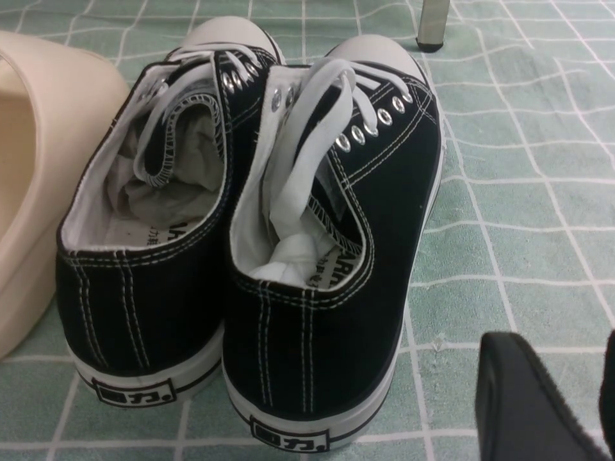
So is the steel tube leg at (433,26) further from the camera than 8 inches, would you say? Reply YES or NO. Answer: YES
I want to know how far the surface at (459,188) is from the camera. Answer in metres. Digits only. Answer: 0.347
